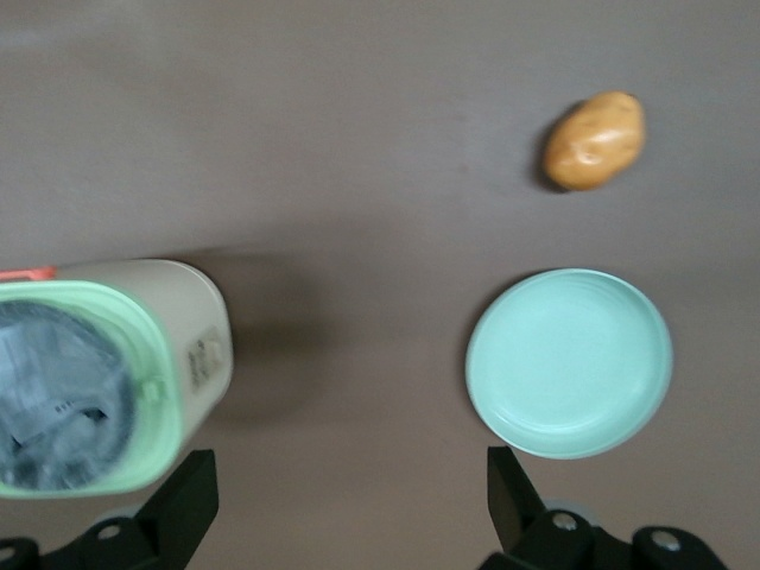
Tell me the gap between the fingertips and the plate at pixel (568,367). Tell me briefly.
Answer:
My estimate: 37.2 centimetres.
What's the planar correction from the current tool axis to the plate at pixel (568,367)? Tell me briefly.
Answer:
The gripper should go 19.6 centimetres right and 7.0 centimetres down.
